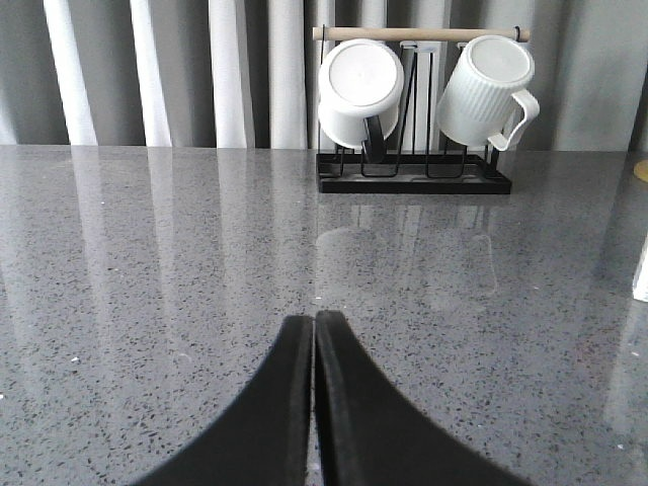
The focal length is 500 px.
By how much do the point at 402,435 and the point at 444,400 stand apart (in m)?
0.213

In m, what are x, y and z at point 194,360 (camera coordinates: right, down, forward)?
(-0.076, 0.082, 0.291)

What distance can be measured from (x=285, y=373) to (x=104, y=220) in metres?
0.456

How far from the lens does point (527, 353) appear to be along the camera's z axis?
300mm

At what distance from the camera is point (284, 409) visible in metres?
0.074

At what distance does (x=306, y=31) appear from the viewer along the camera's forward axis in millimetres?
705

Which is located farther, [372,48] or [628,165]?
[628,165]

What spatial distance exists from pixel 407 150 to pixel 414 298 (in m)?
0.403

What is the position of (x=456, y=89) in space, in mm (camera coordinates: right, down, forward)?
(144, -143, 544)

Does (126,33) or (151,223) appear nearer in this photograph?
(151,223)

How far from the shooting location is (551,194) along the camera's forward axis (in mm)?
583

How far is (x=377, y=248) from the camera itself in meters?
0.438

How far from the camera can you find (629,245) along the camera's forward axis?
45.3 centimetres

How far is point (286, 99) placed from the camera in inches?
29.02

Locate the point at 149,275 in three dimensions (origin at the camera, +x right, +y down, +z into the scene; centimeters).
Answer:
(-13.6, 4.3, 38.6)

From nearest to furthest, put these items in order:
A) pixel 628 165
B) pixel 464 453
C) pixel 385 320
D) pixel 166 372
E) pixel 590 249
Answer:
pixel 464 453 → pixel 166 372 → pixel 385 320 → pixel 590 249 → pixel 628 165

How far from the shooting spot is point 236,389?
269 mm

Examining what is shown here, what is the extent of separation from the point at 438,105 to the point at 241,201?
0.259 m

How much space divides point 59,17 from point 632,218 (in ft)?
2.490

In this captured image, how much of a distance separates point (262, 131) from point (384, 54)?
314mm

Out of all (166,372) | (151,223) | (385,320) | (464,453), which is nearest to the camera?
(464,453)

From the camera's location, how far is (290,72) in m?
0.720

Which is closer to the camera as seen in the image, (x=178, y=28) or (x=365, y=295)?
(x=365, y=295)
